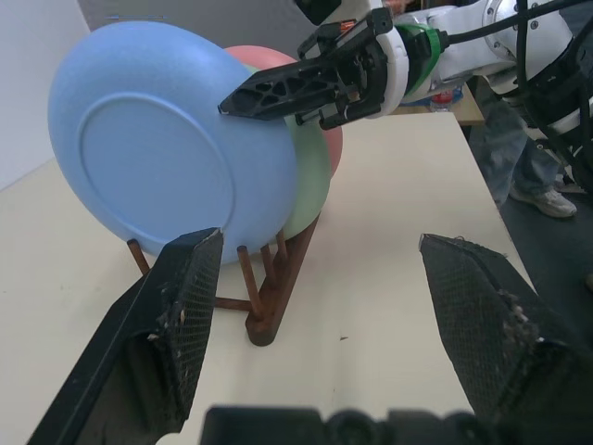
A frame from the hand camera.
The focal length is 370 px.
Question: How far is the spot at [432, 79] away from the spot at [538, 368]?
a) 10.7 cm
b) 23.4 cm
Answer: b)

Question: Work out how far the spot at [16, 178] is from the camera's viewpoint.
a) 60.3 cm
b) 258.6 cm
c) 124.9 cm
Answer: a)

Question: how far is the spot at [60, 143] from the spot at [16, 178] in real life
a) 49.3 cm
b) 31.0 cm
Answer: a)

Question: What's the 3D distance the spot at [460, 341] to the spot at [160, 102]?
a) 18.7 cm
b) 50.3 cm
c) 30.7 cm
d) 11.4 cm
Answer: a)

